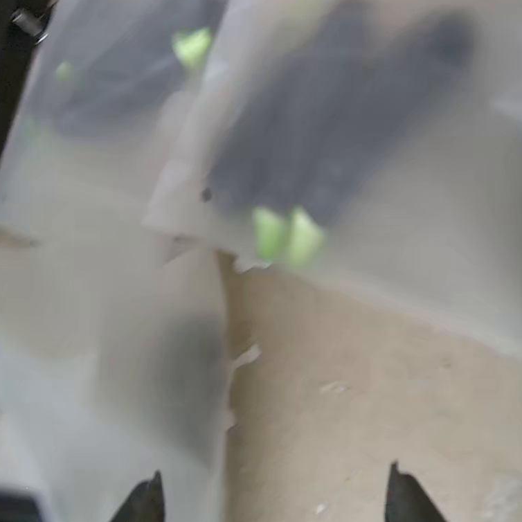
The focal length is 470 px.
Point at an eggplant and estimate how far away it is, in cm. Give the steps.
Location: (137, 73)
Opposite edges: (53, 124), (225, 5)
Span in the image = √((225 - 53)² + (124 - 5)²) = 209 px
True span ≈ 17.8 cm
Distance from the camera = focal length · true span / span in the image = 470 · 17.8 / 209 = 40.0 cm
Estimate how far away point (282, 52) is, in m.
0.303
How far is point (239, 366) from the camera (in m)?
0.298
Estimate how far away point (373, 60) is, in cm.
27.3
